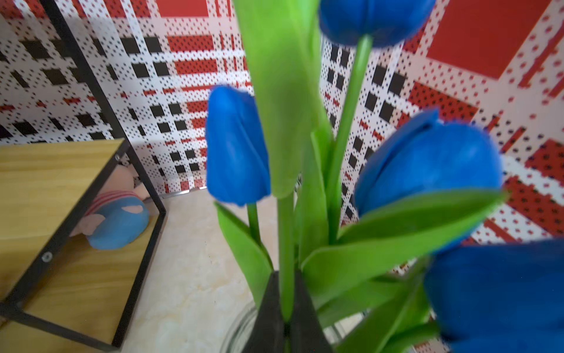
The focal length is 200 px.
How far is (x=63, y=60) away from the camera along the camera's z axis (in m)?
0.286

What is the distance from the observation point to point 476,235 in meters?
0.199

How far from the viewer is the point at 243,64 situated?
14.70 inches

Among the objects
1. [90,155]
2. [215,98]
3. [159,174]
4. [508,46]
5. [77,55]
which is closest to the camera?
[215,98]

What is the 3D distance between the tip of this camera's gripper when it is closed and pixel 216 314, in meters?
0.262

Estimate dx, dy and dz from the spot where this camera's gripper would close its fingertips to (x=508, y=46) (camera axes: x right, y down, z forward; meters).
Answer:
(0.171, -0.141, 0.054)

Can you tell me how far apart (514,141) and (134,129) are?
52.6 cm

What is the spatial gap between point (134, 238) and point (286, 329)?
384 mm

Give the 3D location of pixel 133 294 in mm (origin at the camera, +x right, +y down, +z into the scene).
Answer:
(-224, 168, 293)

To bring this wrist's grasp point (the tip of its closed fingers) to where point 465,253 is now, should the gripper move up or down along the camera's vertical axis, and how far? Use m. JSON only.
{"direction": "up", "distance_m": 0.030}

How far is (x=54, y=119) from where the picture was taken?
1.065 ft

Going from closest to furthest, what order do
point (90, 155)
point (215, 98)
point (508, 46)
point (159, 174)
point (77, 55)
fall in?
1. point (215, 98)
2. point (508, 46)
3. point (77, 55)
4. point (90, 155)
5. point (159, 174)

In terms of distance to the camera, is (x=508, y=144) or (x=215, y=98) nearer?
(x=215, y=98)

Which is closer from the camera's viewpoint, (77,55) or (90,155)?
(77,55)

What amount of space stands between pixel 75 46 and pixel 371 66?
0.354m

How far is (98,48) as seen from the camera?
290mm

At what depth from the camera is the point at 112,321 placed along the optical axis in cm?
27.1

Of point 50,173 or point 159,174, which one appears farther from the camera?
point 159,174

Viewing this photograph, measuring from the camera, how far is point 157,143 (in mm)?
412

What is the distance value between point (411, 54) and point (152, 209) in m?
0.473

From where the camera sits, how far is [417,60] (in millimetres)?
214

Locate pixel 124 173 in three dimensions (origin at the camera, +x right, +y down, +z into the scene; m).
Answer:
(-0.313, 0.000, 0.386)

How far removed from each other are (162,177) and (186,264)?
219 mm

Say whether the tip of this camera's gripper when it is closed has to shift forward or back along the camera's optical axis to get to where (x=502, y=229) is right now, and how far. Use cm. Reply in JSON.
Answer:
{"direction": "forward", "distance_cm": 8.3}

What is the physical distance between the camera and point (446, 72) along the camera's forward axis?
0.630 ft

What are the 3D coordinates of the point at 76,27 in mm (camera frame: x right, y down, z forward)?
(-284, -186, 269)

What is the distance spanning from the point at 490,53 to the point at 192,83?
0.399 meters
